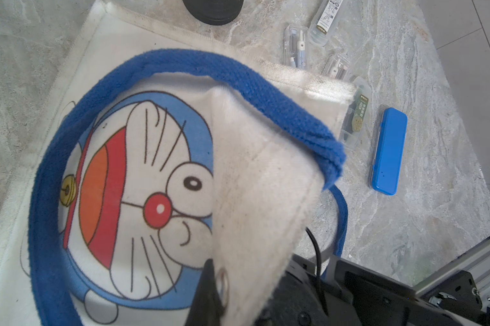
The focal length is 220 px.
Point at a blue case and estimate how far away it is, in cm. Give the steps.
Position in the image: (388, 154)
Opposite edges: (382, 193), (395, 109)
Apparent size = √((395 - 382)² + (193 - 109)²) = 85 px
Physical size ≈ 16.0 cm
Distance = focal length × physical size / apparent size = 220 × 16.0 / 85 = 41.4 cm
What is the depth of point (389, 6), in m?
0.47
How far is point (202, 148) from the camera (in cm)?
12.7
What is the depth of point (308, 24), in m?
0.42
